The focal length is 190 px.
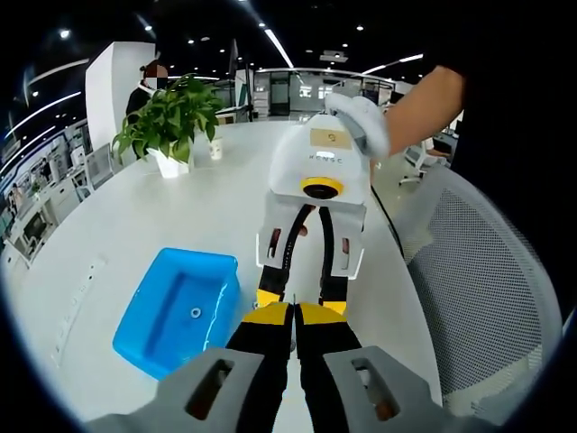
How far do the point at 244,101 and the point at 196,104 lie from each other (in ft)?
4.661

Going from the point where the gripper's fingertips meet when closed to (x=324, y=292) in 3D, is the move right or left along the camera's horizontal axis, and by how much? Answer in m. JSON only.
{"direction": "right", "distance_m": 0.023}

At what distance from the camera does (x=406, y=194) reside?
205.1 cm

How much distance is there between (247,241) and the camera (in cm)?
31.9

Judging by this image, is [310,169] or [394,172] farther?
[394,172]

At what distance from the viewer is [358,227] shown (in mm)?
158

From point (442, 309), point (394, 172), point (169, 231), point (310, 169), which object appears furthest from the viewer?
point (394, 172)

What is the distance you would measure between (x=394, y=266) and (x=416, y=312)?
87 mm

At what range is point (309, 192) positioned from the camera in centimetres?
12.1

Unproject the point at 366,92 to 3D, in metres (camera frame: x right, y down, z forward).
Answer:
(2.245, -3.747, 4.533)

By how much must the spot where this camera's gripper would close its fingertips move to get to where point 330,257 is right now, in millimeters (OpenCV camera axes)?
(29, -24, 40)

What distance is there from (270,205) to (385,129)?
113mm

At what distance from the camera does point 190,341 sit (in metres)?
0.167

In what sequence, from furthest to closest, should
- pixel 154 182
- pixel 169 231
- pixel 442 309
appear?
pixel 154 182 → pixel 169 231 → pixel 442 309

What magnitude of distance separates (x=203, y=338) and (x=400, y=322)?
246 mm

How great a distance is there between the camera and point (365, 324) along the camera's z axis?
19.5 centimetres

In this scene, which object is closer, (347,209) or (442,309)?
(347,209)

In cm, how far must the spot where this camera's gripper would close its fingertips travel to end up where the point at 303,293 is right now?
12.9

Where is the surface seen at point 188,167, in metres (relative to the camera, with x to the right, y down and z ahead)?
(-0.363, -0.174, 0.586)

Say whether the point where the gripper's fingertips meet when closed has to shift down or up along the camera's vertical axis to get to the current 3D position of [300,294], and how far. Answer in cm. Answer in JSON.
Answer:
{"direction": "down", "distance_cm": 4.4}

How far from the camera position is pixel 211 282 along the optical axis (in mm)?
241

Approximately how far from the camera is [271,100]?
5.158 meters

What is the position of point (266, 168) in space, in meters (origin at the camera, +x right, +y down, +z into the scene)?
(-0.081, -0.154, 0.587)

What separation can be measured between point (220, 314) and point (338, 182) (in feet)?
0.551

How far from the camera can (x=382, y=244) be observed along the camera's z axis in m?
0.311

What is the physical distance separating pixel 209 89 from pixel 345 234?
2.010 ft

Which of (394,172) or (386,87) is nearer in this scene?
(394,172)
